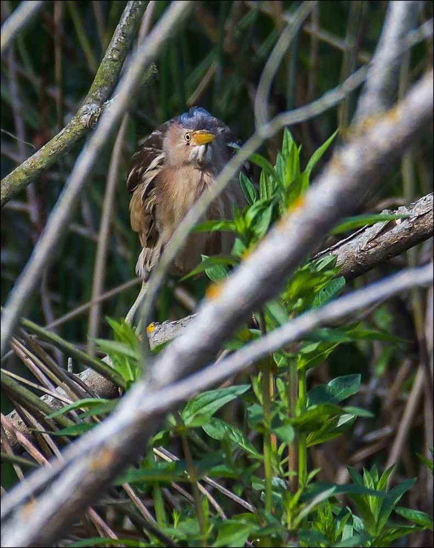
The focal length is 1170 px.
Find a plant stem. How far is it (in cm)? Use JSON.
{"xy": [267, 420], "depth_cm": 101.3}
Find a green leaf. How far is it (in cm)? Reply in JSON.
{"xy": [364, 221], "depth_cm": 102.6}
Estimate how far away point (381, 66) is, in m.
0.943
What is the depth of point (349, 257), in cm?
132.9
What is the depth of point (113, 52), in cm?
123.1
